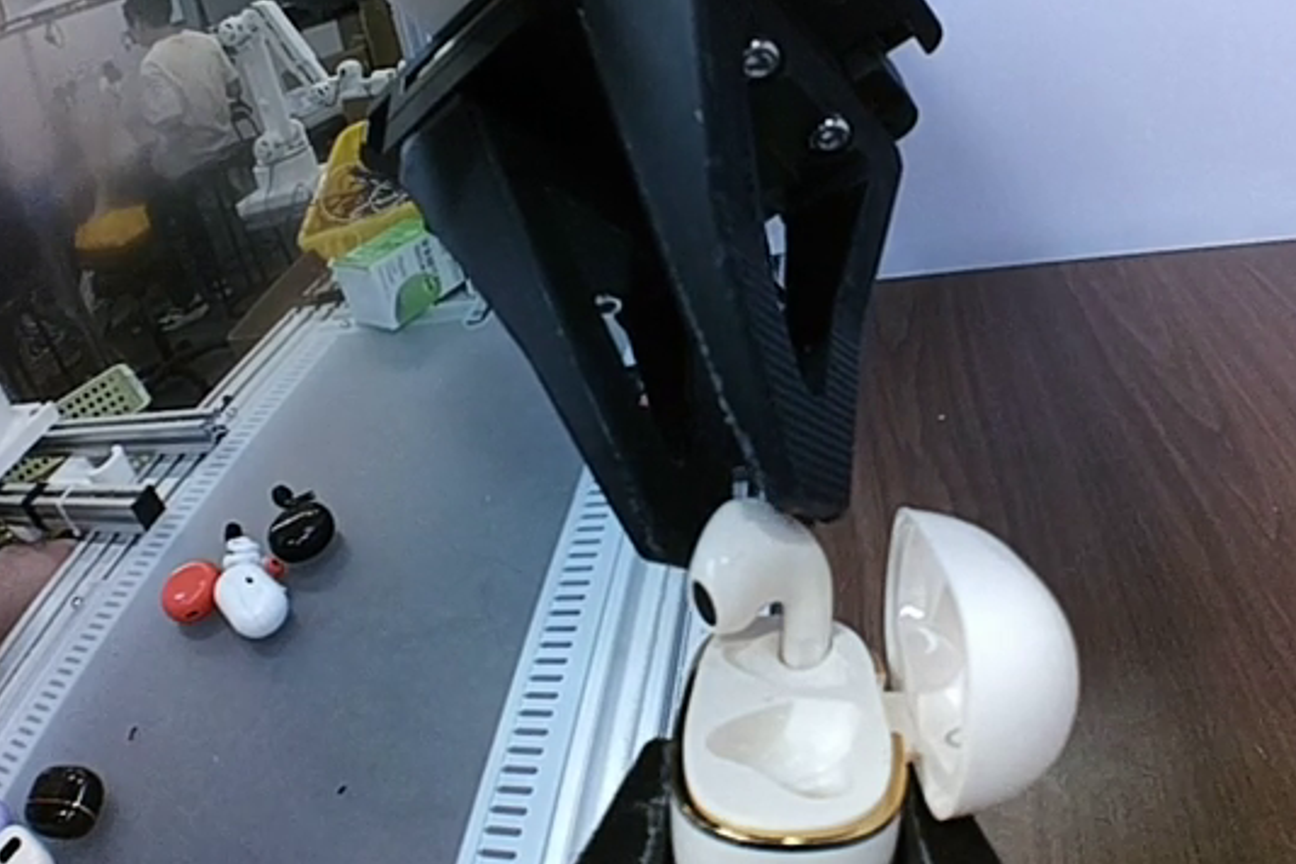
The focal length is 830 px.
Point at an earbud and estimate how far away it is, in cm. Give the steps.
Pixel: (758, 559)
Edges: (698, 549), (831, 609)
Span in pixels = √((831 - 698)² + (609 - 549)²) = 146 px
Real span ≈ 1.7 cm
Depth = focal length × real span / span in pixels = 830 × 1.7 / 146 = 9.7 cm
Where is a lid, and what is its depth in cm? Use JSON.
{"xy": [984, 656], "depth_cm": 6.6}
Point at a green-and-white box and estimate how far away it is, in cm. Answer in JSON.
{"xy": [391, 280], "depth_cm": 74.1}
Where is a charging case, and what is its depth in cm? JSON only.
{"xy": [794, 758], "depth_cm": 7.3}
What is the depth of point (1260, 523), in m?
0.387
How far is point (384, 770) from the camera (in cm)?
33.1
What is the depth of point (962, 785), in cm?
6.3
